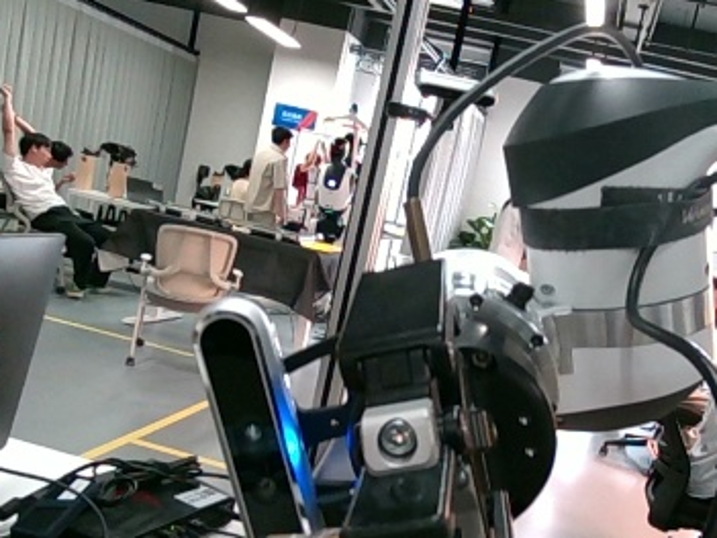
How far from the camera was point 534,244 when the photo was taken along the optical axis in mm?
354

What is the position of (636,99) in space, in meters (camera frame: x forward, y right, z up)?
(0.330, 0.118, 0.072)

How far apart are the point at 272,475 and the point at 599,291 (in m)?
0.185

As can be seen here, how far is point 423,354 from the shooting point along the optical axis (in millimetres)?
171

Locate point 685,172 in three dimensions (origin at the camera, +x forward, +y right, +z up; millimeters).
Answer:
(326, 139, 41)

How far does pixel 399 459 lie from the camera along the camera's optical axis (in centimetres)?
15.2

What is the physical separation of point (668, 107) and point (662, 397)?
0.128 m

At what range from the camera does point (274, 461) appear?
0.706ft

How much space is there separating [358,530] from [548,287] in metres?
0.230

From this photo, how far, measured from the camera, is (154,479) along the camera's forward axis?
49.91 inches

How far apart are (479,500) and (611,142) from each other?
8.17 inches

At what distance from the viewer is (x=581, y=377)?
34.7 cm

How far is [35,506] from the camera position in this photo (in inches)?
43.71

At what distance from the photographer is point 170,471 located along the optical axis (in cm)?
129.9

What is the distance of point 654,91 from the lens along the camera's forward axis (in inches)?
12.96

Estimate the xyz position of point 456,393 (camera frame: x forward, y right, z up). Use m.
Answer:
(0.175, 0.022, -0.028)
